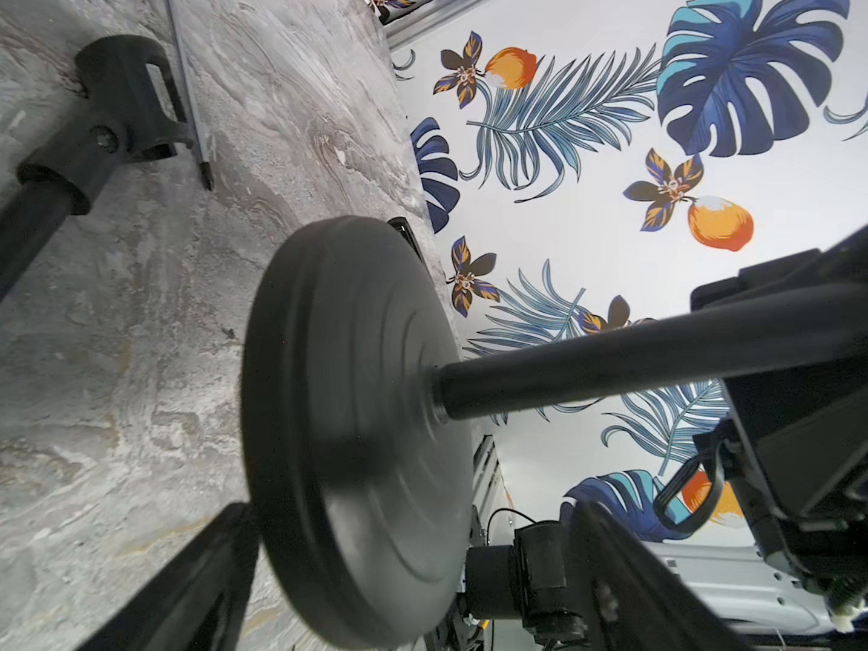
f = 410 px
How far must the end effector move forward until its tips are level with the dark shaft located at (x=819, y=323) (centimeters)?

2.4

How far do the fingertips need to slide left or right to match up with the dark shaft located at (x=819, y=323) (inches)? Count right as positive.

+3.9

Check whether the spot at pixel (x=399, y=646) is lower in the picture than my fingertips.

yes

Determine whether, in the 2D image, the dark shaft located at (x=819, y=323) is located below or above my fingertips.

above

